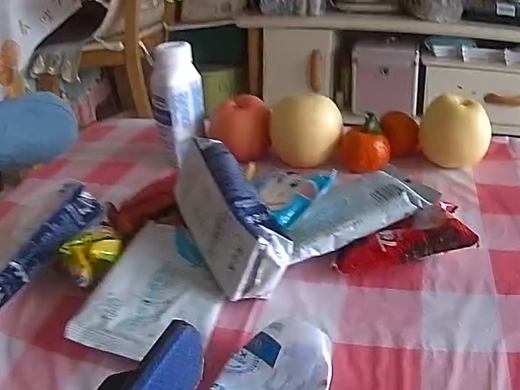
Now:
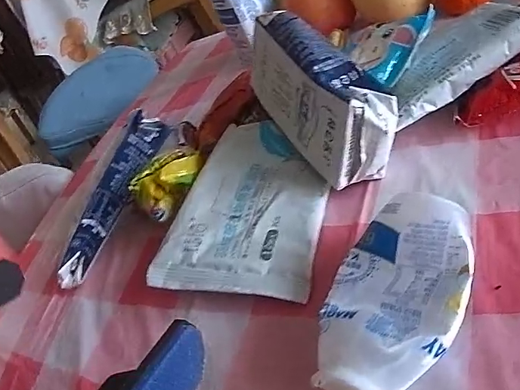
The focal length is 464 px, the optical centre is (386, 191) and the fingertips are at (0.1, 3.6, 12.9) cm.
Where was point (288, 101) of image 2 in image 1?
[206, 219]
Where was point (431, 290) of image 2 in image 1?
out of view
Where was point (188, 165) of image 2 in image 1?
[114, 246]
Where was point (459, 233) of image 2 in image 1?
[324, 356]
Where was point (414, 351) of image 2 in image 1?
out of view
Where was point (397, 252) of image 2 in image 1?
[277, 359]
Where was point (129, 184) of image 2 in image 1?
[61, 246]
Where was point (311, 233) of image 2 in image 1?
[205, 329]
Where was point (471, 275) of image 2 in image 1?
[327, 386]
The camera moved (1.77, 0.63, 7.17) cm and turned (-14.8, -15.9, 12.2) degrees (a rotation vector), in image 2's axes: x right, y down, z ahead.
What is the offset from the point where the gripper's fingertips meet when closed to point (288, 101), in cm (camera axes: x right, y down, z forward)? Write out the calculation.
Match in image 1: (206, 219)
Lens distortion: too large to triangulate
Depth ≈ 26.9 cm
Right of the camera ≈ -5.9 cm
Down from the camera ≈ -5.4 cm
Offset = (right, down, depth) - fingertips = (-5.9, -5.4, 26.9) - (0.1, 3.6, 12.9) = (-6.0, -9.0, 14.0) cm
Would the fingertips close on that exact spot? no
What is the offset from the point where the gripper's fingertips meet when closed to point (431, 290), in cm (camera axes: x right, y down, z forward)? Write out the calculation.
Match in image 1: out of view, so can't triangulate
Depth ≈ 18.0 cm
Right of the camera = (x - centre x) · depth / focal length = (431 - 386) · 18.0 / 464 = 1.7 cm
Down from the camera = (y - centre y) · depth / focal length = (290 - 191) · 18.0 / 464 = 3.8 cm
Offset = (right, down, depth) - fingertips = (1.7, 3.8, 18.0) - (0.1, 3.6, 12.9) = (1.6, 0.2, 5.1) cm
Would the fingertips close on that exact spot? no
